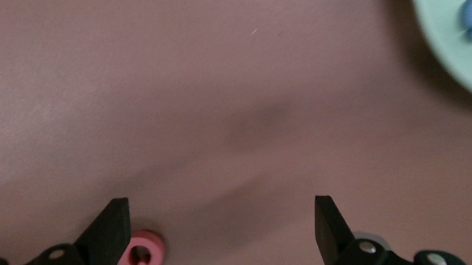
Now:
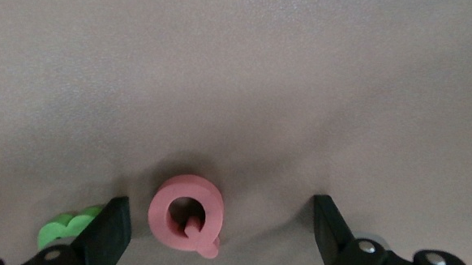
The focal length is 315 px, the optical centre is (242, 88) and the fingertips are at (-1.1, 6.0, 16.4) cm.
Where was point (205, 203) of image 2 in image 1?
[152, 250]
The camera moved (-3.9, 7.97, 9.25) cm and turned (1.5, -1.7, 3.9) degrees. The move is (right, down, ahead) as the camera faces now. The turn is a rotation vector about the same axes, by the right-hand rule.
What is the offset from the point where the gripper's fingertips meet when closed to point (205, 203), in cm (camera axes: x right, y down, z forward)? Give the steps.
In image 1: (152, 250)
Lens distortion: small
Corrected for the turn = (152, 250) rotated by (-1.5, 1.7, -3.9) degrees = (172, 265)
Parallax in y = 265 - 203 = 62 px
Pixels from centre = 265 - 88 = 177 px
Depth = (focal length * move down - pixels from centre * move ahead) / parallax = (315 * 7.97 - 177 * 9.25) / 62 = (2510.55 - 1637.25) / 62 = 873.3 / 62 = 14.1 cm
Right of the camera = (x - centre x) * depth / focal length = (205 - 242) * 14.1 / 315 = -1.7 cm
Down from the camera = (y - centre y) * depth / focal length = (203 - 88) * 14.1 / 315 = 5.1 cm
Offset = (right, down, depth) - fingertips = (-1.7, 5.1, 14.1) - (-1.1, 6.0, 16.4) = (-0.6, -0.9, -2.3) cm
Between the fingers? maybe
